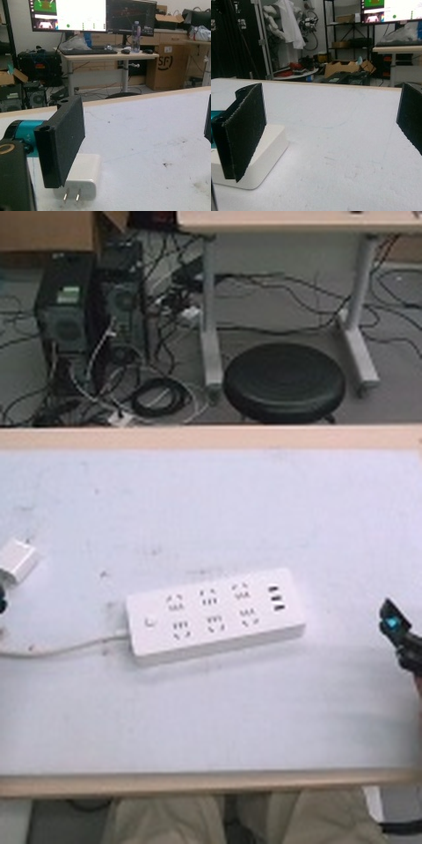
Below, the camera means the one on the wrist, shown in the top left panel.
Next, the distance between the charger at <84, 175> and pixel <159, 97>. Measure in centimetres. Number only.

36.8

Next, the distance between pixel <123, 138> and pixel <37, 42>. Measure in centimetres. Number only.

290.7

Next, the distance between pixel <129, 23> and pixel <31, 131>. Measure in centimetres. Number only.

190.4

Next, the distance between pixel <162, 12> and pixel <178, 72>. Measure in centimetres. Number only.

125.4

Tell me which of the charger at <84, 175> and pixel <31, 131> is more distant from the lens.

charger at <84, 175>

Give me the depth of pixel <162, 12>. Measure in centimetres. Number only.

321.3

